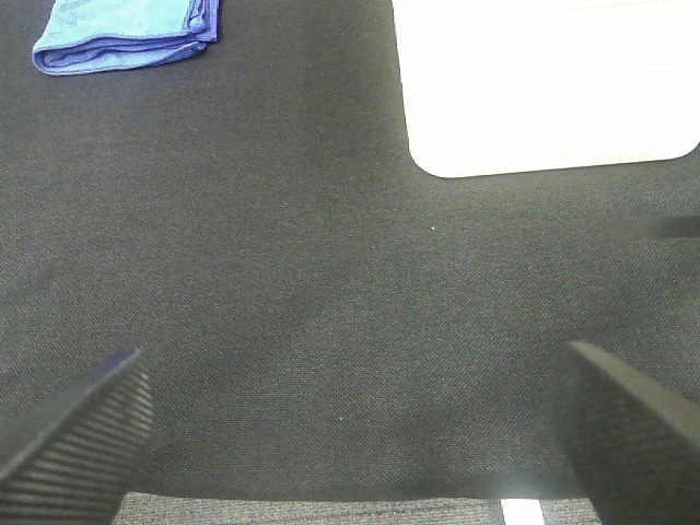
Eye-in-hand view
Input: Using depth, how far is the surface at column 561, row 133 from the surface at column 533, row 136, in centimetres? Tell me briefly.
Output: I get 1.9 centimetres.
Input: Using depth, how far is the surface at column 513, row 164 from the surface at column 365, row 368, in centimetres? Tell me briefly.
Output: I get 17.4 centimetres.
Input: Using depth, how far is the surface at column 396, row 369 from the surface at column 442, row 151, in centimetres? Tell me briefly.
Output: I get 15.8 centimetres.
Input: Order the surface at column 365, row 368 and the surface at column 442, row 151 by distance to the camera: which is closest? Tell me briefly.
Output: I'd say the surface at column 365, row 368.
Input: is the surface at column 1, row 384 nearer to camera compared to the surface at column 533, row 136
Output: Yes
Input: How far into the scene is the surface at column 561, row 133, counting from the camera, in centimetres? Tell me briefly.
Output: About 37.3 centimetres.
